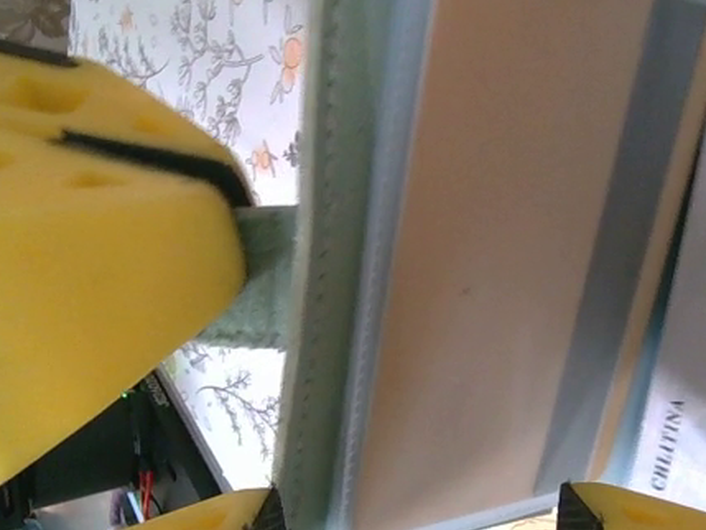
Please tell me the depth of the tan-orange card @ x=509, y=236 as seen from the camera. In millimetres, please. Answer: The tan-orange card @ x=509, y=236 sits about 82 millimetres away.
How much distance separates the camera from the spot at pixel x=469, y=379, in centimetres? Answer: Looks like 9 centimetres.
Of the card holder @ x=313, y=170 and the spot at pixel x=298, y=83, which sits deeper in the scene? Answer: That's the spot at pixel x=298, y=83.
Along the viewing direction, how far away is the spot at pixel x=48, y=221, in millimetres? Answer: I'd estimate 67 millimetres.
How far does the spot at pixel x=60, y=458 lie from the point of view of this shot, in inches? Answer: Roughly 14 inches.
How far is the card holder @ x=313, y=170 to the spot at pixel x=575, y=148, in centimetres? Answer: That's roughly 4 centimetres.
